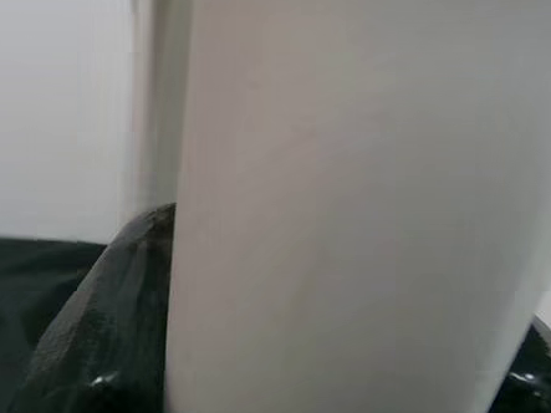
Please report the distance between the lens and point (531, 149).
0.054 m
Tell me the distance from the viewpoint to point (52, 332).
0.068 m
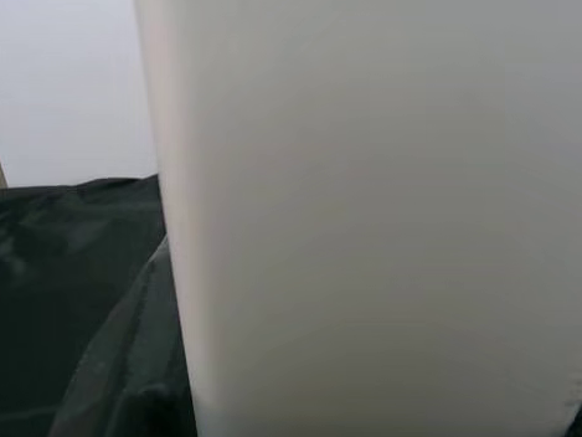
Please report the distance between the lens and point (304, 32).
0.044 m
Tell me the distance from the viewpoint to point (41, 214).
0.511 m
